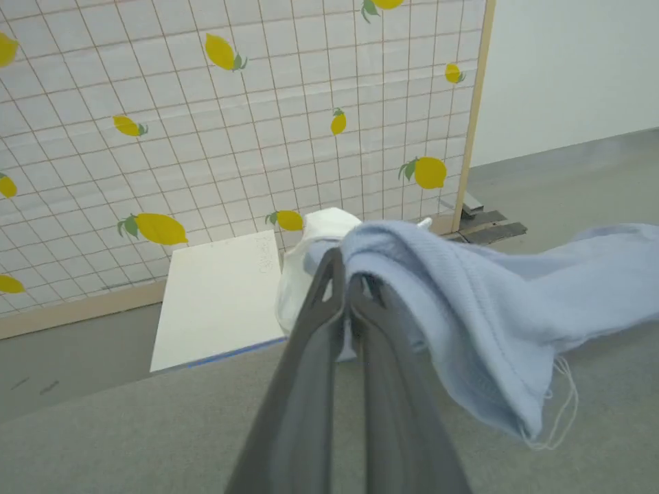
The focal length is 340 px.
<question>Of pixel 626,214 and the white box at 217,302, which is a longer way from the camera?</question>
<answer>Pixel 626,214.</answer>
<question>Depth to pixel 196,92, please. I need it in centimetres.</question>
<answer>53.6 centimetres.</answer>
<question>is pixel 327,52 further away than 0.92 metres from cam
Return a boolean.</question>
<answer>False</answer>
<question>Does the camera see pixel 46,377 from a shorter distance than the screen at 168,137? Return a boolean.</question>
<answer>False</answer>
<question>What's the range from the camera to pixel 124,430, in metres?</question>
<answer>0.228 metres.</answer>
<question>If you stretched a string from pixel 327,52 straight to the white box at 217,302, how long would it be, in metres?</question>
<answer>0.473 metres.</answer>
